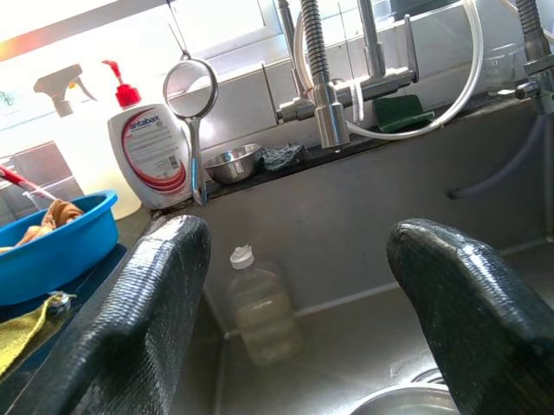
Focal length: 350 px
the point at column 444, row 357 depth: 0.077 meters
farther item, the point at column 391, row 219 vs the point at column 174, row 224: the point at column 391, row 219
sensor-to-point at column 219, row 27 distance: 0.537 meters
3D distance between the point at column 219, row 27 and the point at column 391, row 219: 0.399 meters
